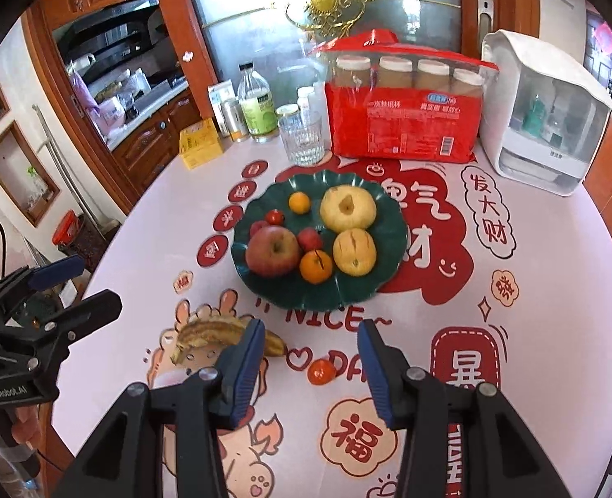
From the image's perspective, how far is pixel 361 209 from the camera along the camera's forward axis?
1.007ft

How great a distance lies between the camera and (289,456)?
199 millimetres

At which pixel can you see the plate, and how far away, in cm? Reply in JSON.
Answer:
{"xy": [388, 239], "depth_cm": 31.9}

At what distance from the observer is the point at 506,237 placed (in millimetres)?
306

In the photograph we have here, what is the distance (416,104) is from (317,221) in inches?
10.14

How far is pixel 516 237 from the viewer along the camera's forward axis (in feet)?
0.988

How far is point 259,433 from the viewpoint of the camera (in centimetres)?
21.8

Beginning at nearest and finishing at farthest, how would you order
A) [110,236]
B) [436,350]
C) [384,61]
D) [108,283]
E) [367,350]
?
[367,350] < [436,350] < [384,61] < [108,283] < [110,236]

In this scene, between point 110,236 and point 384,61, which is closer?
point 384,61

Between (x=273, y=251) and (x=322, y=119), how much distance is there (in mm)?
327

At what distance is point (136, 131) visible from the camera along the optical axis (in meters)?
1.077

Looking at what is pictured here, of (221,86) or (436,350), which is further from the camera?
(221,86)

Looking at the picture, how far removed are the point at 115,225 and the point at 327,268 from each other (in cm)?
153.5

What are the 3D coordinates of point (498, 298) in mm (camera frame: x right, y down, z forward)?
(254, 62, 257)

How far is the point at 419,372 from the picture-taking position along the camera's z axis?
0.074 meters

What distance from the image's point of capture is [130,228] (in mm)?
468

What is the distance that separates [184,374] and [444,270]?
1.203 ft

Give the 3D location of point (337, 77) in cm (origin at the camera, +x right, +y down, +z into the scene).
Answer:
(4.9, -27.5, 33.4)
